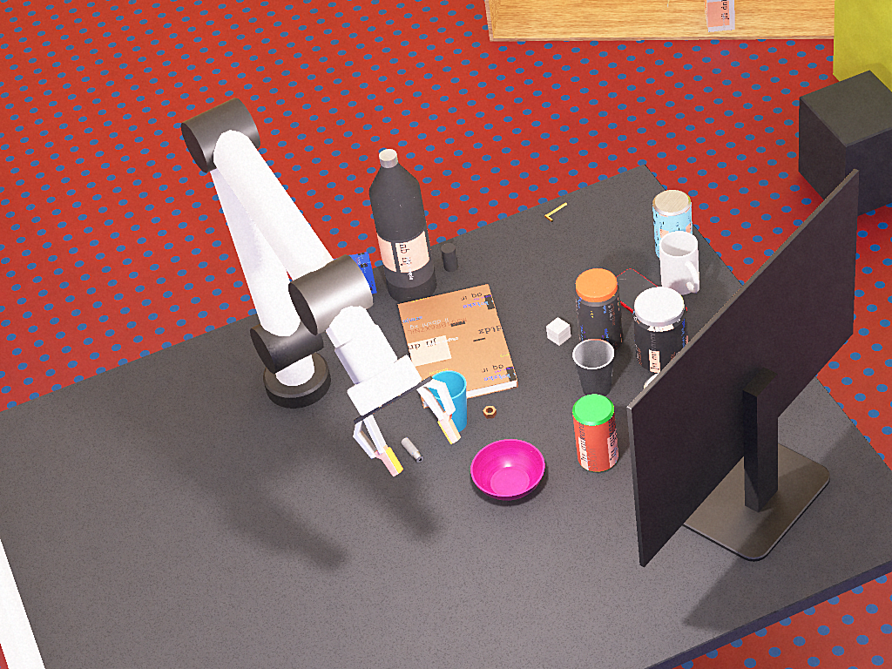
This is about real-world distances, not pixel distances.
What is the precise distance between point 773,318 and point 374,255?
183.9cm

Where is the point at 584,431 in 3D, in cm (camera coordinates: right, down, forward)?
(21.9, 15.3, 313.2)

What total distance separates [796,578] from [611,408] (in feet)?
1.275

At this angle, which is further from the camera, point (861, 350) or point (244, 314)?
point (244, 314)

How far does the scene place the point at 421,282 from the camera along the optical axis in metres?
3.492

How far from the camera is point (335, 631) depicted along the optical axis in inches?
119.95

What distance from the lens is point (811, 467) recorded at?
3144 mm

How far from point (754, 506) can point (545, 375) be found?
459mm

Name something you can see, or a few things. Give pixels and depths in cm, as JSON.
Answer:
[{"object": "jar", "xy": [598, 307], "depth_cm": 328.9}, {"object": "bottle", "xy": [402, 231], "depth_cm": 339.6}]

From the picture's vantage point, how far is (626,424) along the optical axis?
10.712 feet

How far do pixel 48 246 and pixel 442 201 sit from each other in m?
0.954

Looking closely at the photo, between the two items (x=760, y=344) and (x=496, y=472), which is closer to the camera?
(x=760, y=344)

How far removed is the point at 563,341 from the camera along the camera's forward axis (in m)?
3.408

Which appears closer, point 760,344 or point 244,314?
point 760,344

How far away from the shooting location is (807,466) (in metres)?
3.146

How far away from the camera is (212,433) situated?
336.3cm

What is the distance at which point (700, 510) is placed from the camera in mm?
3110

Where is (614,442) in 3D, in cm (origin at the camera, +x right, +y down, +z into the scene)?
(26.9, 17.3, 317.1)
